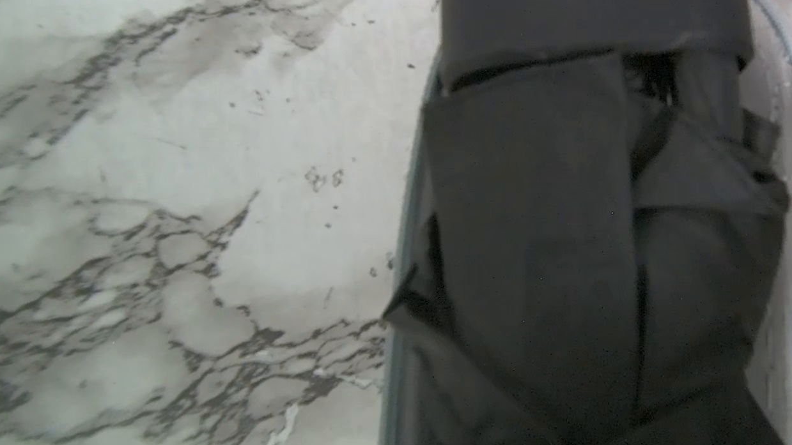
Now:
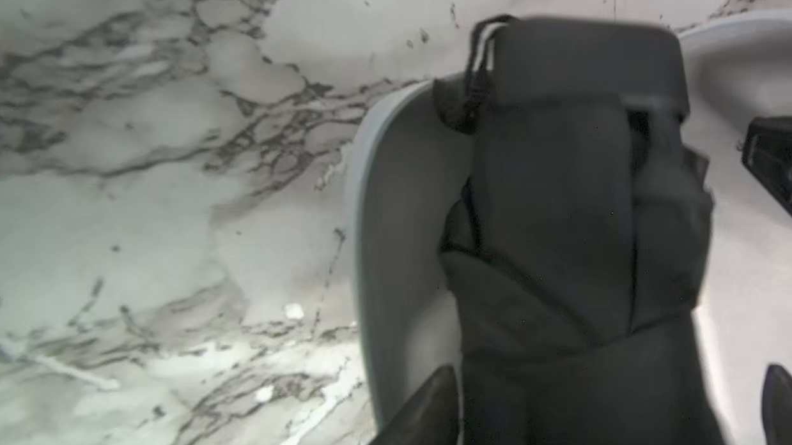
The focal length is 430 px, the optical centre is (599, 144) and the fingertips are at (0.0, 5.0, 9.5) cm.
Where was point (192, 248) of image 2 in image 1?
out of view
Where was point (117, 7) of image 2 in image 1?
[90, 253]
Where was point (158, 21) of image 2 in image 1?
[123, 265]
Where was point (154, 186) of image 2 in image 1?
out of view
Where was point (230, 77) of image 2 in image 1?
[181, 325]
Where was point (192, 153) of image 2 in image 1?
[135, 417]
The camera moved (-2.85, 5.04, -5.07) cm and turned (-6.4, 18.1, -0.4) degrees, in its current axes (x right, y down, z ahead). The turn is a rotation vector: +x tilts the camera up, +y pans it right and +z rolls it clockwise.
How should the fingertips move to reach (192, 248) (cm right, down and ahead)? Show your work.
In image 1: out of view, so can't triangulate
Estimated depth ≈ 12.3 cm
Right of the camera ≈ -11.7 cm
Down from the camera ≈ 2.8 cm
Offset = (right, down, depth) - fingertips = (-11.7, 2.8, 12.3) - (0.0, 5.0, 9.5) = (-11.7, -2.2, 2.8) cm
If I closed now, would that point be between the fingertips? no
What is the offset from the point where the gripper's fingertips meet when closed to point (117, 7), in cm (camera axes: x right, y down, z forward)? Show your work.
In image 1: (90, 253)
Lens distortion: small
With the camera's turn undone = (90, 253) rotated by (6.4, -18.1, 0.4) degrees = (-426, 253)
Parallax in x = -426 - 117 = -543 px
Pixels from centre = -426 - 599 = -1025 px
Depth = (focal length * move right - pixels from centre * move ahead) / parallax = (430 * (-2.85) - (-1025) * (-5.07)) / (-543) = (-1225.5 - 5196.75) / (-543) = -6422.25 / (-543) = 11.8 cm
Right of the camera ≈ -13.3 cm
Down from the camera ≈ -3.6 cm
Offset = (right, down, depth) - fingertips = (-13.3, -3.6, 11.8) - (0.0, 5.0, 9.5) = (-13.3, -8.6, 2.3) cm
If I closed now, would that point be between the fingertips? no
